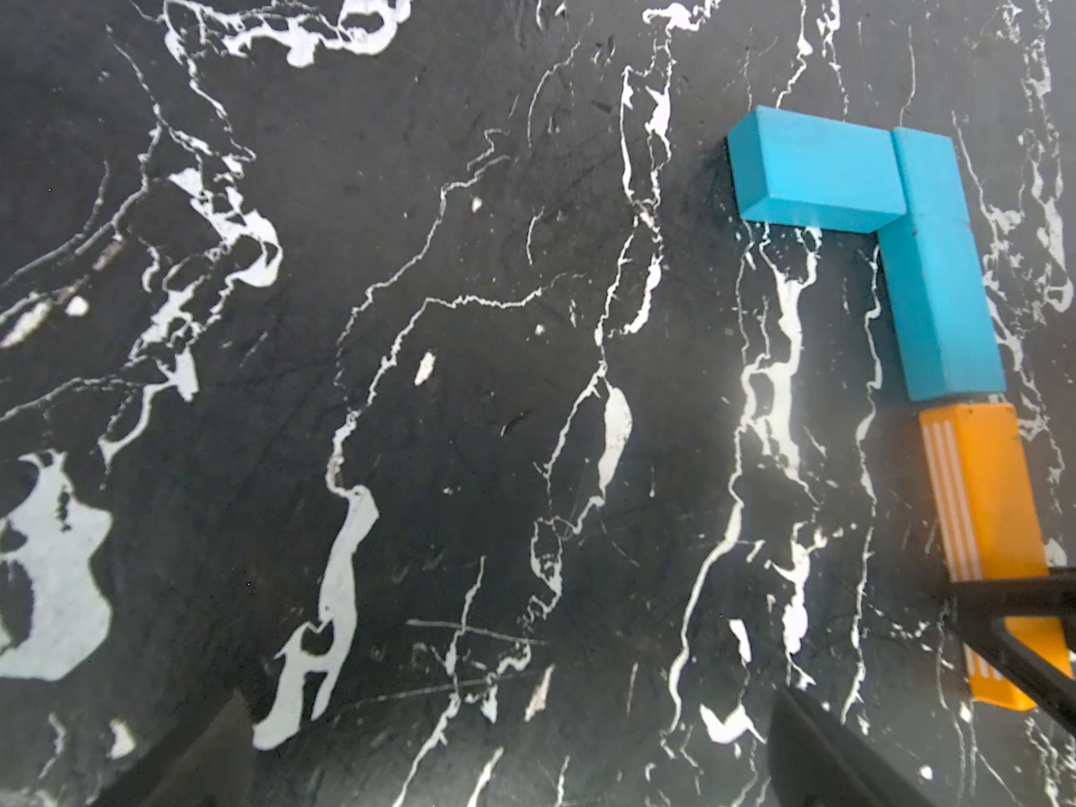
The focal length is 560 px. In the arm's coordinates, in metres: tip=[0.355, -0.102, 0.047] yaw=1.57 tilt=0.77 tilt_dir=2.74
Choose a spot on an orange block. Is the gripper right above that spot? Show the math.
Orange block: at (971, 432)
Spot straight below the gripper: (454, 670)
Offset right in the image: about 0.164 m
Offset up in the image: about 0.058 m
Image right, in the arm's axes = (cos(yaw), sin(yaw)) = (cos(1.57), sin(1.57)) = (0.001, 1.000)
Image up, in the arm's axes = (-sin(yaw), cos(yaw)) = (-1.000, 0.001)
Move = offset right * image right + offset up * image up = 0.164 * (0.001, 1.000) + 0.058 * (-1.000, 0.001) = (-0.058, 0.164) m
Target = tip + move = (0.355, -0.102) + (-0.058, 0.164) = (0.297, 0.062) m
Distance to move = sqrt((-0.058)^2 + 0.164^2) = 0.174 m
Lined up (within 0.02 m)? 0.174 >= 0.02, so no
